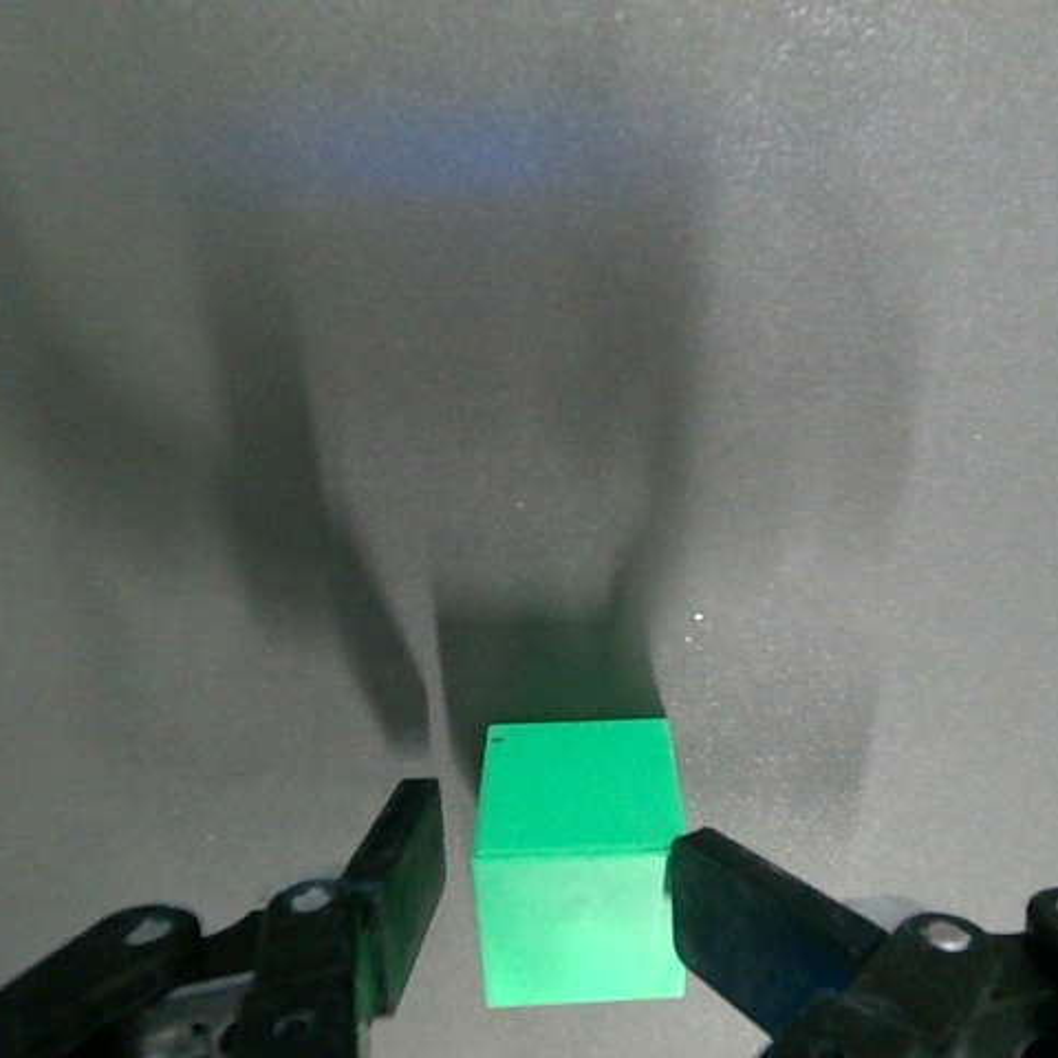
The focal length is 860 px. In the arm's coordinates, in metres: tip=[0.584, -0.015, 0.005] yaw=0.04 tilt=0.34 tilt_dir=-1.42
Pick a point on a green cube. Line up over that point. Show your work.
Green cube: at (578, 803)
Where the gripper would land: (568, 861)
Gap right in the picture ≈ 0.003 m
Gap up in the picture ≈ 0.027 m
Picture right, in the arm's axes = (cos(yaw), sin(yaw)) = (cos(0.04), sin(0.04)) = (0.999, 0.040)
Picture up, in the arm's axes = (-sin(yaw), cos(yaw)) = (-0.040, 0.999)
Move = gap right * picture right + gap up * picture up = 0.003 * (0.999, 0.040) + 0.027 * (-0.040, 0.999) = (0.002, 0.027) m
Goal = tip + move = (0.584, -0.015) + (0.002, 0.027) = (0.586, 0.012) m
Distance to move = sqrt(0.002^2 + 0.027^2) = 0.027 m
Lined up before moving (within 0.02 m)? 0.027 >= 0.02, so no
